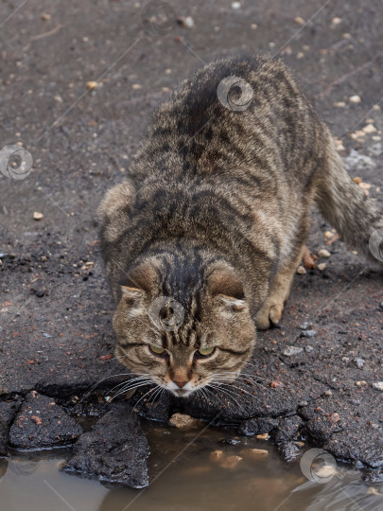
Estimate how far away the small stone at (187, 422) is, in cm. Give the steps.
Edges: (171, 415), (198, 427)
True span ≈ 16.1 cm
Apparent span = √((198 - 171)² + (427 - 415)²) = 30 px
Focal length ≈ 820 px
Distance = focal length · true span / apparent span = 820 · 16.1 / 30 = 440.1 cm
